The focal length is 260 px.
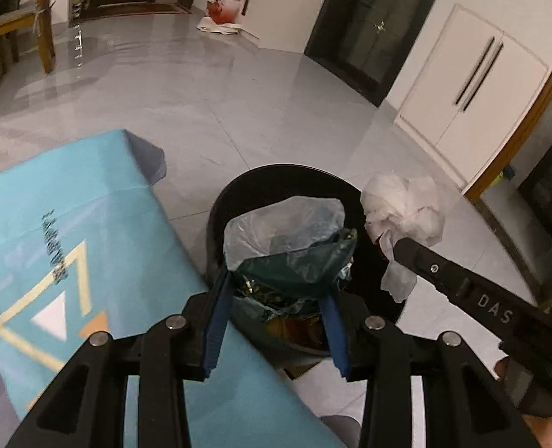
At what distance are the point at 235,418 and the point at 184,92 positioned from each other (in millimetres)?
1210

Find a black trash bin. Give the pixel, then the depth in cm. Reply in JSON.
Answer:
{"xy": [285, 174], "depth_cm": 31.0}

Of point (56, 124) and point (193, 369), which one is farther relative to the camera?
point (56, 124)

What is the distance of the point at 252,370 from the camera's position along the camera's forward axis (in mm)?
187

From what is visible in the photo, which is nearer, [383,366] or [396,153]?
[383,366]

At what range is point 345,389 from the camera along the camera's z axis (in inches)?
19.44

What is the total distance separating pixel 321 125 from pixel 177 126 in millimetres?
650

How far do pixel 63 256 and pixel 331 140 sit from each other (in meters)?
1.082

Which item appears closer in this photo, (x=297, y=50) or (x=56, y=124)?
(x=56, y=124)

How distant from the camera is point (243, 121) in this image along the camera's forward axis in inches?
39.15

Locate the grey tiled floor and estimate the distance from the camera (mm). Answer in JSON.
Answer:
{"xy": [241, 103], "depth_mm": 1082}

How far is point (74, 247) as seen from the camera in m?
0.210

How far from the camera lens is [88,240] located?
8.69 inches

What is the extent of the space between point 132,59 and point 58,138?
0.817 meters

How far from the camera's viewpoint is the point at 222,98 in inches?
42.23

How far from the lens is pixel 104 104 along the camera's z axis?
84.3 cm

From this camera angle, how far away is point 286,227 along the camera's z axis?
0.111 meters

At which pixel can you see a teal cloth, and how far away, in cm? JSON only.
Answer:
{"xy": [84, 241], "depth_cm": 21.8}

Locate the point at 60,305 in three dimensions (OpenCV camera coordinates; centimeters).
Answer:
(-19.8, 7.9, 17.3)

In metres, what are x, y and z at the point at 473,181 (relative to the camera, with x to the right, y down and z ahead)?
(1.105, -0.218, 1.152)
